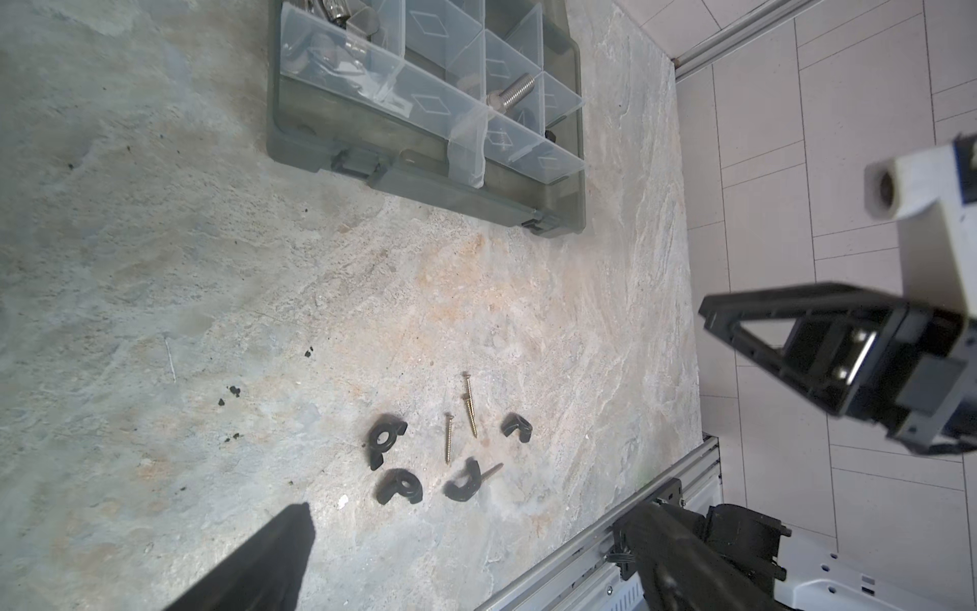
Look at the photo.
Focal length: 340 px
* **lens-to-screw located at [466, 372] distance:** 32.1 cm.
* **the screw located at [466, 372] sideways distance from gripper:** Left: 0.2 cm.
